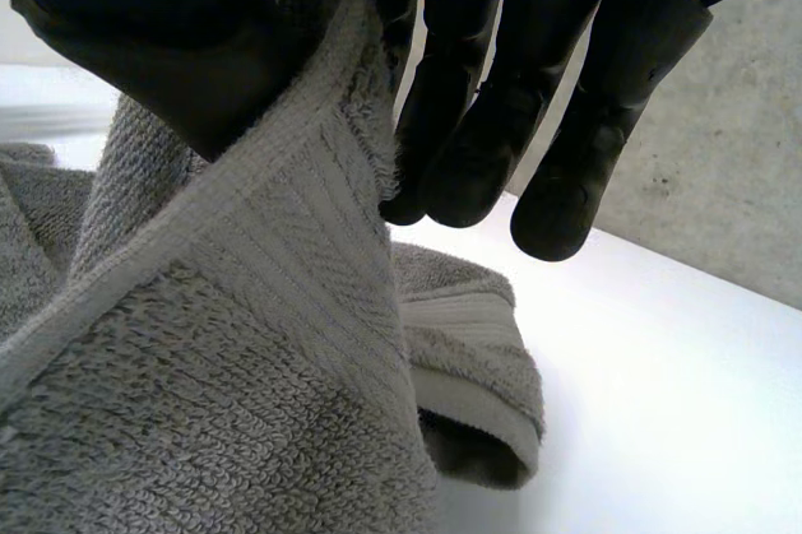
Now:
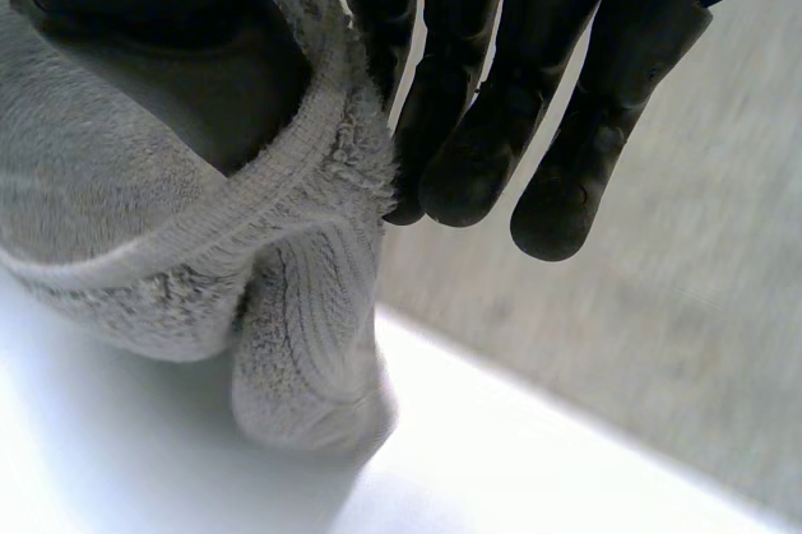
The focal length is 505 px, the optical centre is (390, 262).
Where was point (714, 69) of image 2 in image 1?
out of view
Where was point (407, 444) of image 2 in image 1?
[590, 310]
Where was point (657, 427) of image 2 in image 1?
out of view
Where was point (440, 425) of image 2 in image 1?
[617, 295]
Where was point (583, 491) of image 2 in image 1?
[791, 361]
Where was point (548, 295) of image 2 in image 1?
[724, 159]
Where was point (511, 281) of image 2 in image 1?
[677, 148]
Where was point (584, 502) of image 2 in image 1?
[797, 372]
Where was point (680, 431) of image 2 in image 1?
out of view
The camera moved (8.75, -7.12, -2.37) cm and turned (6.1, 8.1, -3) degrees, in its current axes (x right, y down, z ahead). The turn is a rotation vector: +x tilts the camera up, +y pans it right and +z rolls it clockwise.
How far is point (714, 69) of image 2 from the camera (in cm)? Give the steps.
Same point in image 1: out of view, so can't triangulate
Estimated depth ≈ 48.7 cm
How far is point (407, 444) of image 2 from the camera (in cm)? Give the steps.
Same point in image 1: (590, 310)
Lens distortion: small
With the camera's turn undone = (590, 310) rotated by (-6.1, -8.1, 3) degrees = (510, 370)
Shift in x = 510 − 407 = 103 px
Pixels from centre = 510 − 390 = 120 px
Depth = (focal length × move right − pixels from centre × move ahead) / shift = (505 × 8.75 − 120 × (-2.37)) / 103 = (4418.75 − (-284.4)) / 103 = 4703.15 / 103 = 45.7 cm
